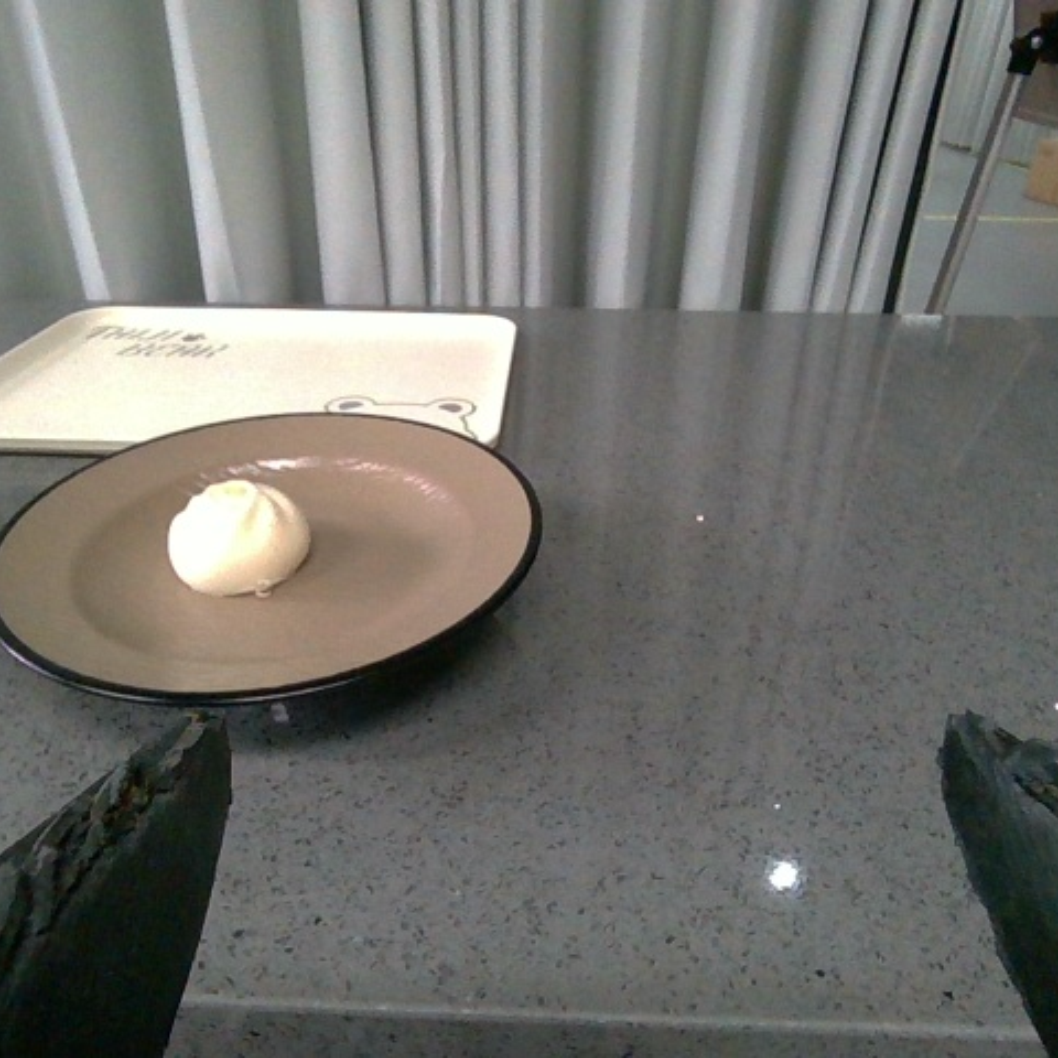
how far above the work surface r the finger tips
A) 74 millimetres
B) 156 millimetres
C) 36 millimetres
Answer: B
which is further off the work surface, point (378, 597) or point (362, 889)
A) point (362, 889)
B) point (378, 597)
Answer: B
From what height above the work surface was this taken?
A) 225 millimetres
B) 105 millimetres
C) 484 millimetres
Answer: A
